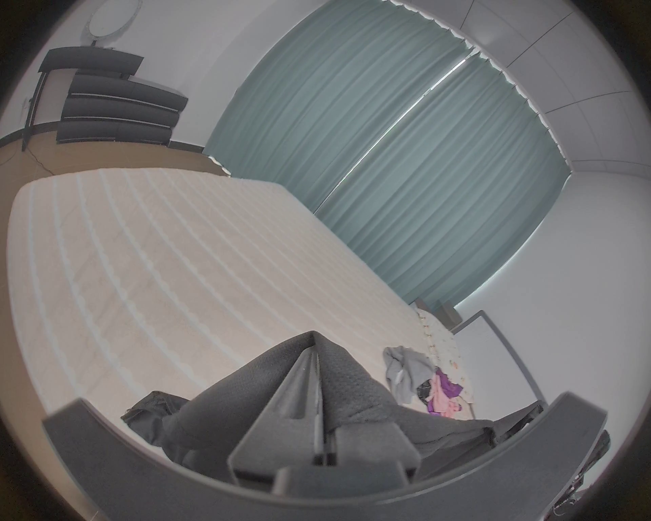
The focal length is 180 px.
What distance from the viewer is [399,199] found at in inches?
55.00

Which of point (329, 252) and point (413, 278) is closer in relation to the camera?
point (329, 252)

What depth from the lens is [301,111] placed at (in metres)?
1.322

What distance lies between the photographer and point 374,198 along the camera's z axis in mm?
1448

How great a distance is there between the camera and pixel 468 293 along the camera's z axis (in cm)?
148.0

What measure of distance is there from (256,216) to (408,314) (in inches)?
44.54

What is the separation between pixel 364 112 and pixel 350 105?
145 millimetres

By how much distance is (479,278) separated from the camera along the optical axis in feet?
4.613

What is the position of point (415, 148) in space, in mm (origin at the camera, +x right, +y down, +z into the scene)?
(756, -940, 1219)

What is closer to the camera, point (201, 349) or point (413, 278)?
point (201, 349)

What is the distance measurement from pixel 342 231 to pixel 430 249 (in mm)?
835

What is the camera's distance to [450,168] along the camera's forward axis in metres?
1.191

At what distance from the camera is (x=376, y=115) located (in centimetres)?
120.1

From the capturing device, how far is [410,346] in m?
0.793

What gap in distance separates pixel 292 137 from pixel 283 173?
14.01 inches

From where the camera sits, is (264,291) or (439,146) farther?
(439,146)

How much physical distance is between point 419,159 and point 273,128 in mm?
1383

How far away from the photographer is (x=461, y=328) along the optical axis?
1252 millimetres

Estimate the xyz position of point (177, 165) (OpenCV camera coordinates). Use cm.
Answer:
(-134.2, -86.2, 117.8)

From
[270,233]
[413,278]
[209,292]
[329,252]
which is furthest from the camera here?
[413,278]

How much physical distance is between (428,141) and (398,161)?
1.078 feet

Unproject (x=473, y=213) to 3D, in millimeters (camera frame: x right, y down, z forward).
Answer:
(1330, -417, 1248)

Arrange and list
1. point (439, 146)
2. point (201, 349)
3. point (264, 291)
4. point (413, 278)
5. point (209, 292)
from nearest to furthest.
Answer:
point (201, 349)
point (209, 292)
point (264, 291)
point (439, 146)
point (413, 278)
